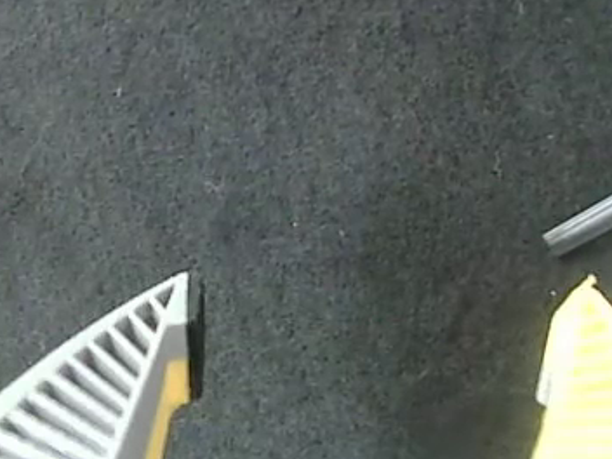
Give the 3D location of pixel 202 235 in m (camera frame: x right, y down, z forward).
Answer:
(-0.022, 0.001, 0.170)

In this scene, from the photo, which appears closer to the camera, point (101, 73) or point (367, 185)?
point (367, 185)

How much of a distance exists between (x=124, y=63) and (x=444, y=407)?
0.342 feet

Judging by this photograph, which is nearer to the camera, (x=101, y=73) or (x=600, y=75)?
(x=600, y=75)

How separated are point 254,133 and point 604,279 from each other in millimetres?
74

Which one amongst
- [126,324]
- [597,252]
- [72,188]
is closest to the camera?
[126,324]

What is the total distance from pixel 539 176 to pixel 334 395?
5.6cm

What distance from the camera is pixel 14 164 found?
7.46 inches

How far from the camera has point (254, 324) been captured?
163mm

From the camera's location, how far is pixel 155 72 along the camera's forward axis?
18.0 centimetres

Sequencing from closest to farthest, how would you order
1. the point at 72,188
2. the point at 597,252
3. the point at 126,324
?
the point at 126,324 → the point at 597,252 → the point at 72,188

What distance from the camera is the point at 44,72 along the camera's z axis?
0.624 feet

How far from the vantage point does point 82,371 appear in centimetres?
10.1

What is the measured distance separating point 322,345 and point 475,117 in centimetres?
5.3

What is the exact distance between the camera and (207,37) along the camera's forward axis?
17.6cm

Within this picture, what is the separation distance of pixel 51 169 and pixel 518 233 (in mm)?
107

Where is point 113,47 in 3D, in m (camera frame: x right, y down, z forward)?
(-0.046, -0.044, 0.184)

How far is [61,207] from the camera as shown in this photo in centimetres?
18.3

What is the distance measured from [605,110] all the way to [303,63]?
60 mm

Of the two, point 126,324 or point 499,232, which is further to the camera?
point 499,232

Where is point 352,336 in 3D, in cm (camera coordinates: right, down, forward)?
(0.9, 2.1, 15.7)

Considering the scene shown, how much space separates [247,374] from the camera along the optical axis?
16.2 centimetres

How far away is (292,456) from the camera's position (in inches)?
6.19
